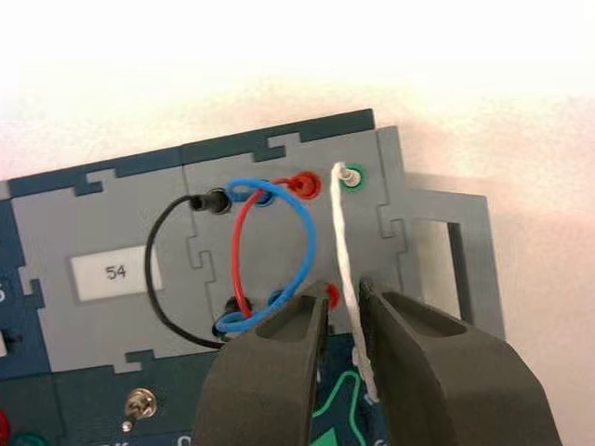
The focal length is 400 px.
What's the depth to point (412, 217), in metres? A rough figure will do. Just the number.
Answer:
0.19
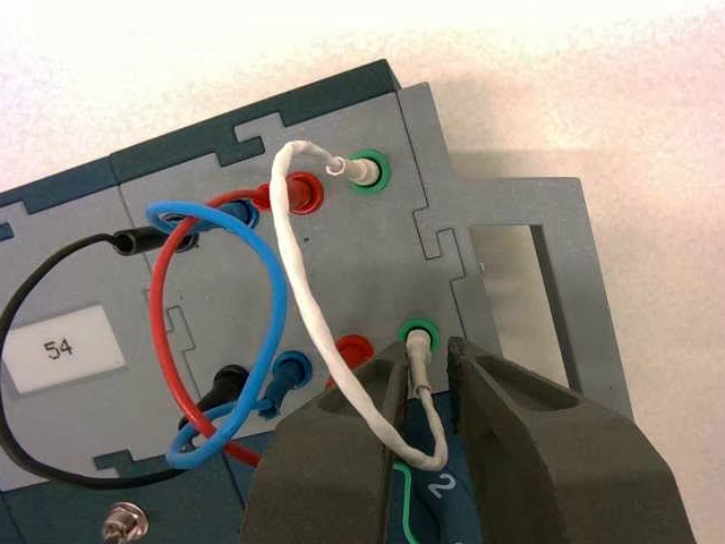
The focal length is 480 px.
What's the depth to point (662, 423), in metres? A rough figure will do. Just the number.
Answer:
0.24
